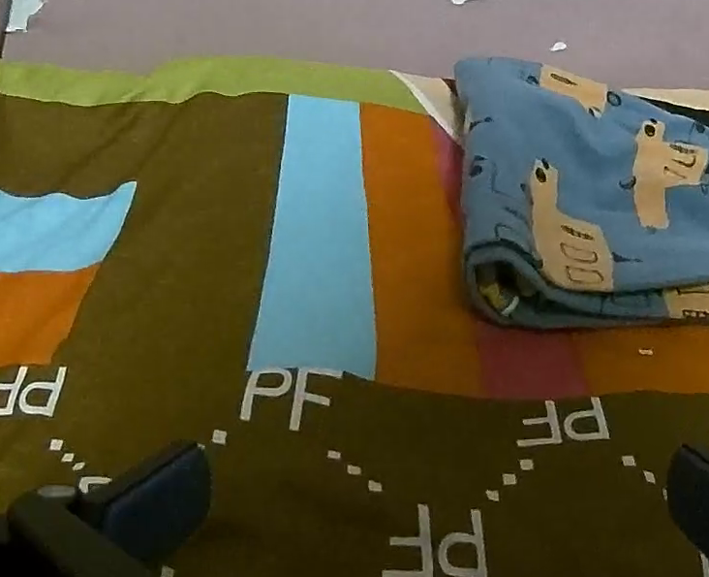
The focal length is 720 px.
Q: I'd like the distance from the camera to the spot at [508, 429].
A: 0.256 m
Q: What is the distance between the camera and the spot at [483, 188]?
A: 0.296 m
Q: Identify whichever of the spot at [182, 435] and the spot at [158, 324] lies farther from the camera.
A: the spot at [158, 324]
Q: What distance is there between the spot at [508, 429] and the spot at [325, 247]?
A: 0.119 m
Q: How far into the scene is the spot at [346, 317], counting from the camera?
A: 0.294 m
